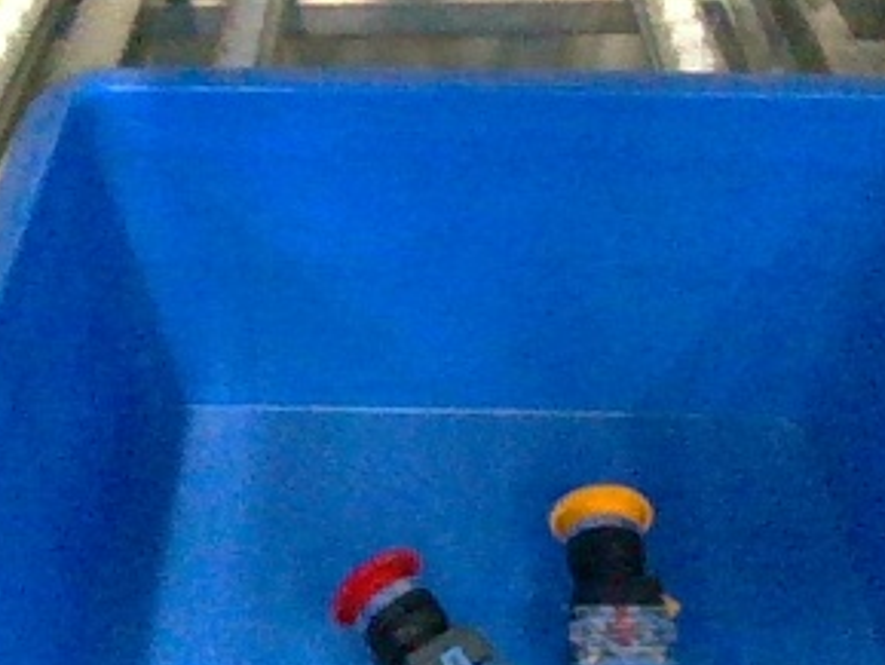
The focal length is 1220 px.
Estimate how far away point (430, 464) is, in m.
0.557
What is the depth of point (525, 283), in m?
0.536
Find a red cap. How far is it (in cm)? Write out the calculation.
Pixel: (390, 565)
Endpoints: (331, 615), (413, 551)
Apparent size = sqrt((413 - 331)^2 + (615 - 551)^2) = 104 px
True size: about 4.1 cm
Depth = focal length * true size / apparent size = 1220 * 4.1 / 104 = 48.1 cm
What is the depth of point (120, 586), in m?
0.498
